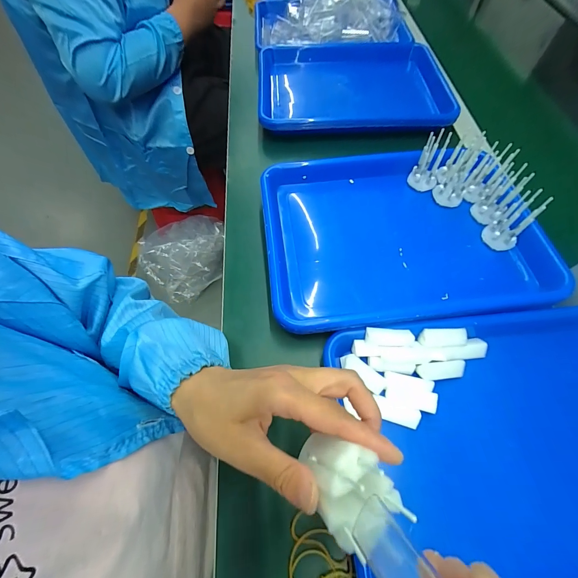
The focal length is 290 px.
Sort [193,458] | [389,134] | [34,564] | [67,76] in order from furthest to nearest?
[67,76]
[389,134]
[193,458]
[34,564]

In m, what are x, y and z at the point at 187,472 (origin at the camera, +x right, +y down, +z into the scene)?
(-0.102, 0.183, 0.292)

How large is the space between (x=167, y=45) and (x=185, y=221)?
1.804 ft

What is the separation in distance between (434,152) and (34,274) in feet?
1.519

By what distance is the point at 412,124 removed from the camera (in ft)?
1.565

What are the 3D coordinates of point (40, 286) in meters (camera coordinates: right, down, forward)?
(-0.200, -0.002, 0.236)

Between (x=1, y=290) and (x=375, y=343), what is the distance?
1.027ft

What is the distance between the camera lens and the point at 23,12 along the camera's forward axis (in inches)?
24.11

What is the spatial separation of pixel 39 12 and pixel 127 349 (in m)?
0.755

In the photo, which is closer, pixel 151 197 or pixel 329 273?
pixel 329 273

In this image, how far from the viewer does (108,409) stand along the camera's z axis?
20.4 centimetres

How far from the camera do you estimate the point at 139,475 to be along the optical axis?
209mm

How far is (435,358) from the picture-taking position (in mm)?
298

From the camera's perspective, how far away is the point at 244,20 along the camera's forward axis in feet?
2.423

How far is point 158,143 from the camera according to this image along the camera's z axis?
2.644ft

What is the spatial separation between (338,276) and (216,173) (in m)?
0.705

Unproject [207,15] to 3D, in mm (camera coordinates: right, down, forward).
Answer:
(-217, -728, 778)

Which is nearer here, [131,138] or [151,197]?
[131,138]

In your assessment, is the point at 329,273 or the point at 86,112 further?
the point at 86,112

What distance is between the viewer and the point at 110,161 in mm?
955

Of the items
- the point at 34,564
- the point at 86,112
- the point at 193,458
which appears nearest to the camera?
the point at 34,564

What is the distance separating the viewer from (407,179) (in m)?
0.425

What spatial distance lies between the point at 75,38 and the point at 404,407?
0.842 metres
